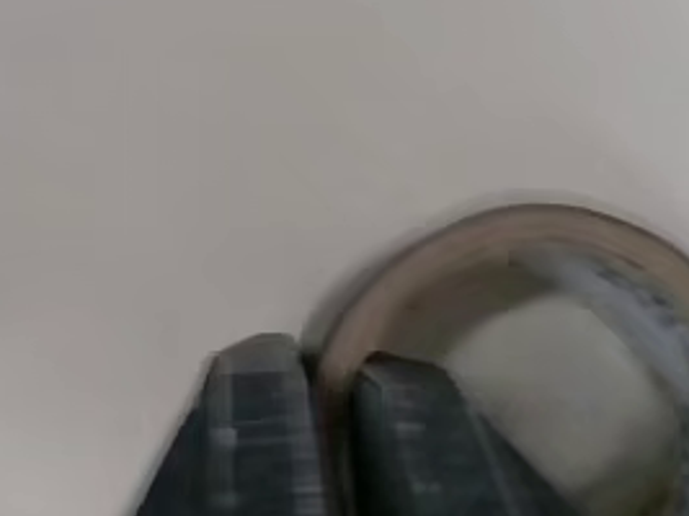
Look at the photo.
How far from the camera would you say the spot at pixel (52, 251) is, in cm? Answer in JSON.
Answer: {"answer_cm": 12}
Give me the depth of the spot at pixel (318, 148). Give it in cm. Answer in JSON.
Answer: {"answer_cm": 12}
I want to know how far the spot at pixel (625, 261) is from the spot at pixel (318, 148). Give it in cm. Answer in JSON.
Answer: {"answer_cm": 4}
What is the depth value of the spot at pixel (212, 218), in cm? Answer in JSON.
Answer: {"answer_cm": 11}
